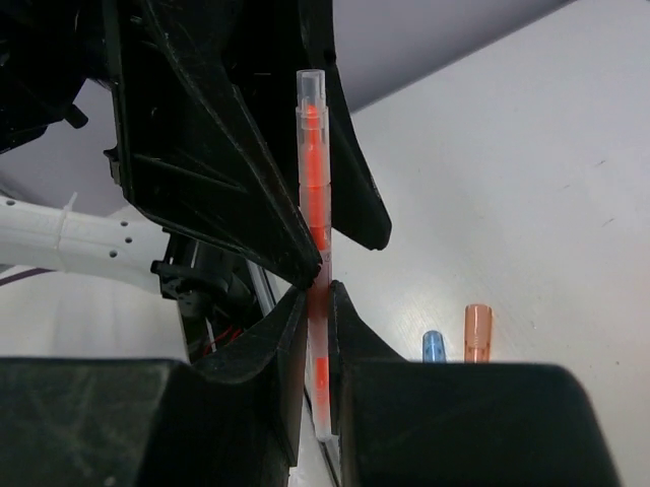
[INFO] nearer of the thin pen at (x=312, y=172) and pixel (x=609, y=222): thin pen at (x=312, y=172)
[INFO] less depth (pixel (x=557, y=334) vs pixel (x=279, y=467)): pixel (x=279, y=467)
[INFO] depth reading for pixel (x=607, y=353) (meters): 0.375
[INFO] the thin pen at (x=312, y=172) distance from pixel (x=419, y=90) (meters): 0.587
